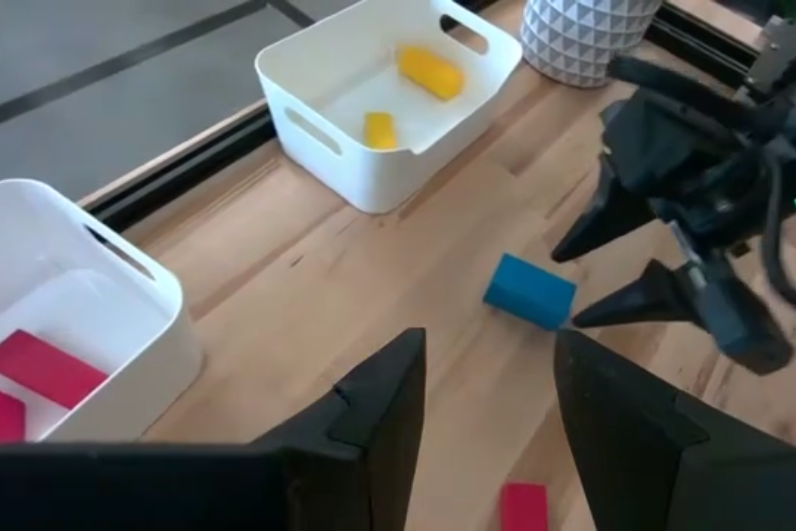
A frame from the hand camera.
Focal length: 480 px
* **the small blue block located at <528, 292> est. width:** 40 mm
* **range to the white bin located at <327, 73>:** 435 mm
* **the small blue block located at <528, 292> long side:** 61 mm
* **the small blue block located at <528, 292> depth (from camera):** 348 mm
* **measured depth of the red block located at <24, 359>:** 282 mm
